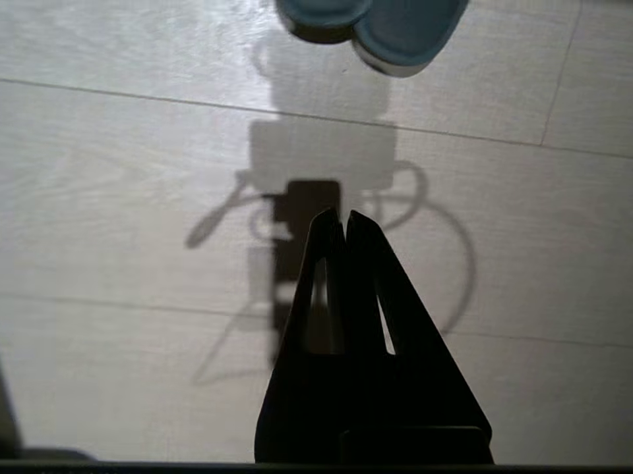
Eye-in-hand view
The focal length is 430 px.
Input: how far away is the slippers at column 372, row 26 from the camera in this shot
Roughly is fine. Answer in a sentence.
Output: The slippers at column 372, row 26 sit 31 cm from the camera.
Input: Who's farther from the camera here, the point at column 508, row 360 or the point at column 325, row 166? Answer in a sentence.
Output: Measured from the camera, the farther of the point at column 508, row 360 and the point at column 325, row 166 is the point at column 508, row 360.
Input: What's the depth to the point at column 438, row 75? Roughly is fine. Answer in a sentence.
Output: From where the picture was taken, the point at column 438, row 75 is about 36 cm away.
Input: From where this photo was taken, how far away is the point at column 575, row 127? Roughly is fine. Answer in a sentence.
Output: From where the picture was taken, the point at column 575, row 127 is about 38 cm away.
